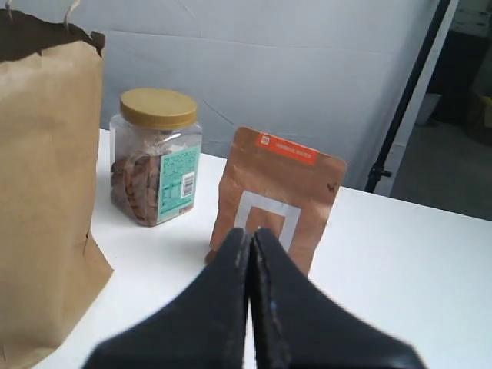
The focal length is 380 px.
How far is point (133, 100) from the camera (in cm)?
48.0
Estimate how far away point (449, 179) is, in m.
2.724
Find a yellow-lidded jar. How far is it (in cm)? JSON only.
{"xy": [156, 130], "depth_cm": 46.5}
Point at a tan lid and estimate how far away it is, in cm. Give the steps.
Pixel: (149, 108)
Edges: (120, 105), (196, 112)
Apparent size = √((196 - 120)² + (112 - 105)²) = 76 px
Real size ≈ 9.2 cm
Distance from the camera = focal length · real size / apparent size = 380 · 9.2 / 76 = 46.0 cm
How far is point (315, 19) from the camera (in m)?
0.839
